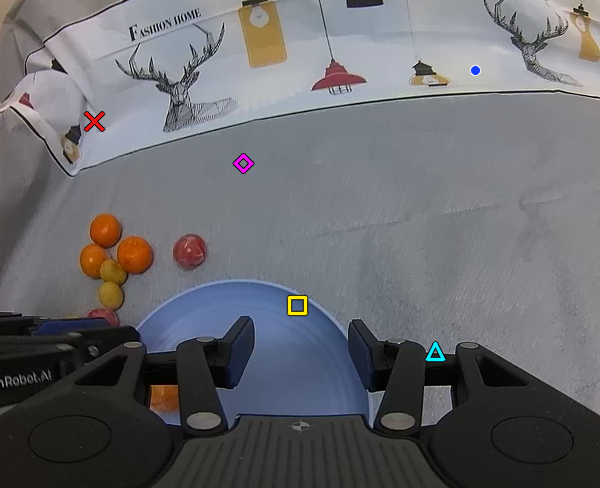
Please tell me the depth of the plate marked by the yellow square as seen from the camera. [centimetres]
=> 23.8 centimeters.
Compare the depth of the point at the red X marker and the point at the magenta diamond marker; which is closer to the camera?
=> The point at the magenta diamond marker.
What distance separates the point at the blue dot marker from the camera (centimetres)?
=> 41.8 centimeters.
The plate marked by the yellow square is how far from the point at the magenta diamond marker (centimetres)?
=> 20.8 centimeters.
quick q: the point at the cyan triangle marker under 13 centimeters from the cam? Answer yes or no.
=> No.
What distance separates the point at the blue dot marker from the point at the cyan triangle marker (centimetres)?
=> 44.9 centimeters.
